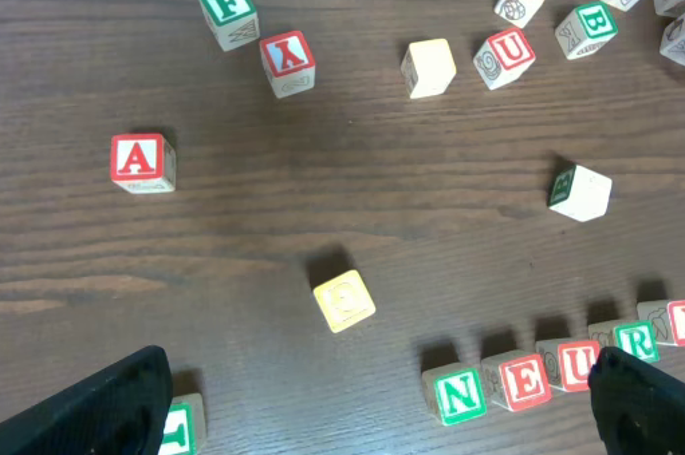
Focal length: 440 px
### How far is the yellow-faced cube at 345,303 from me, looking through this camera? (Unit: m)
~0.269 meters.

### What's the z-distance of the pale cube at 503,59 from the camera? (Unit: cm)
~32.5 centimeters.

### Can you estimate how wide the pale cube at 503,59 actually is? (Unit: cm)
~4.2 centimeters.

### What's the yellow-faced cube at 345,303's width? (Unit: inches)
~1.2 inches.

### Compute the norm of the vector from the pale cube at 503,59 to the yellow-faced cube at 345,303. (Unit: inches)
~8.4 inches.

